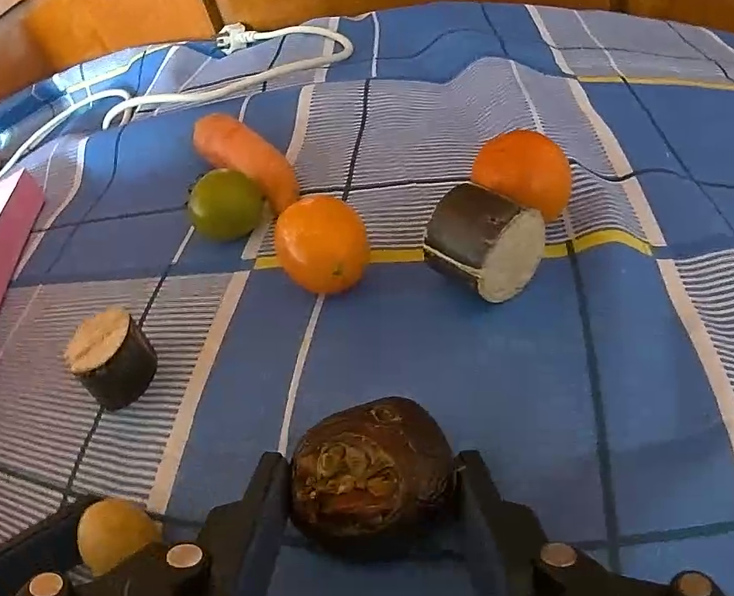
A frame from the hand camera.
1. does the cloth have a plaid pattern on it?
yes, it's got a plaid pattern with stripes.
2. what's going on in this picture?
a gripper is around a dark brown roundish item on a blue plaid cloth, with some orange and green fruits, a carrot-like piece, dark cut chunks and a white cable lying around.
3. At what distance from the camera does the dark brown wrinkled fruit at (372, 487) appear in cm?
10.0 centimetres
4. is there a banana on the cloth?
no, there's no banana in view.
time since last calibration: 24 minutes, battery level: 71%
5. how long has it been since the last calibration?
24 minutes
